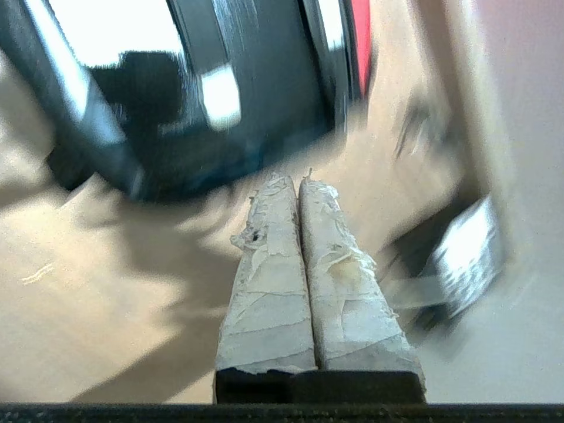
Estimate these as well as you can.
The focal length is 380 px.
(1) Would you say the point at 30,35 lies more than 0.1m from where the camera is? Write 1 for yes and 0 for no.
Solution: 1
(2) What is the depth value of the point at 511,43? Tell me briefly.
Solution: Close to 0.393m.
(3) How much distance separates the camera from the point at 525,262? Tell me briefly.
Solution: That's 0.580m.
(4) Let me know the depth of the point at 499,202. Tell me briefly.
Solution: Maybe 0.550m.
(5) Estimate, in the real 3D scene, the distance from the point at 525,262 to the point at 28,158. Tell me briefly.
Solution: I get 0.690m.
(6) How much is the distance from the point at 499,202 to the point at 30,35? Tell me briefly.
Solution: The distance is about 0.573m.
